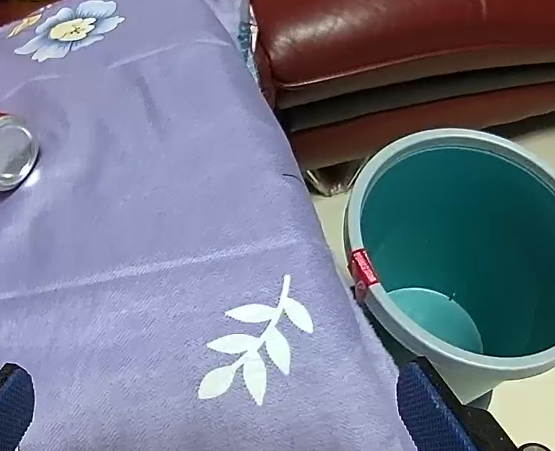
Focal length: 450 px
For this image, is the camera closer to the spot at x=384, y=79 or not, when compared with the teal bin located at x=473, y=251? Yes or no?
No.
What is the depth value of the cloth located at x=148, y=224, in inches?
10.5 in.
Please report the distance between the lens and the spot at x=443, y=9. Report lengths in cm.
61.0 cm.
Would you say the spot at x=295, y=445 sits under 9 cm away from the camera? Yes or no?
No.
